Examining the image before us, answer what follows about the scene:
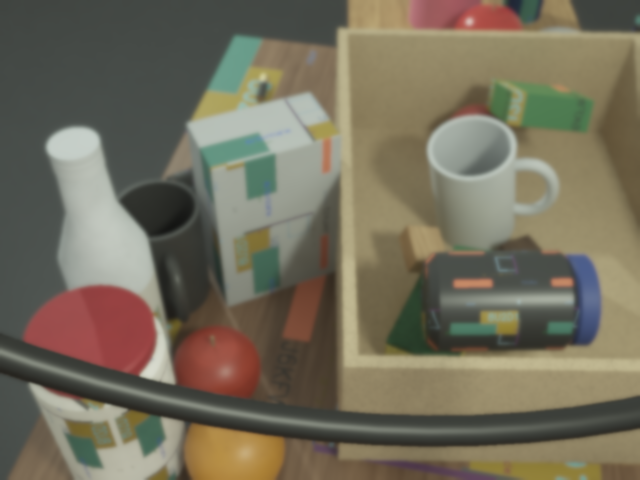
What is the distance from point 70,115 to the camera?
1.890 m

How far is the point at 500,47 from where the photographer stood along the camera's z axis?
29.45 inches

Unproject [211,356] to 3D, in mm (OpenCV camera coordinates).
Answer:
(-79, 85, 546)

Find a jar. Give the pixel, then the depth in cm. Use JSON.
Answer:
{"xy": [509, 301], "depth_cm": 50.0}

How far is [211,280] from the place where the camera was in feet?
2.217

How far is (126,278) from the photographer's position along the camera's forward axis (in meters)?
0.498

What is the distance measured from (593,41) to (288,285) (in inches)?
15.30

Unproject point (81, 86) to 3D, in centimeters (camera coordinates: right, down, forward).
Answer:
(-62.9, -40.5, 197.8)

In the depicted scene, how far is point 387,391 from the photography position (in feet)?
1.598

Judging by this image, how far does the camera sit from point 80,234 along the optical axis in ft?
1.561

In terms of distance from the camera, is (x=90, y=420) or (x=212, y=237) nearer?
(x=90, y=420)

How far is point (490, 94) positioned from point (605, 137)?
0.544ft

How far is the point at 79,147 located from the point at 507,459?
1.215 feet

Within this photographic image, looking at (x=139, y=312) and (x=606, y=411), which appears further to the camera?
(x=139, y=312)

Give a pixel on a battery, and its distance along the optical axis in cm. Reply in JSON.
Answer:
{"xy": [262, 88], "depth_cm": 86.4}

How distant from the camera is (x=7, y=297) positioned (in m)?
1.481

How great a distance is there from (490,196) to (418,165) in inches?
6.42

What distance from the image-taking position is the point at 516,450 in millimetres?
542

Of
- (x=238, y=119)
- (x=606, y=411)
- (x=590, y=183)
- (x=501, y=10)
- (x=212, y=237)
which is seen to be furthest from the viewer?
(x=501, y=10)
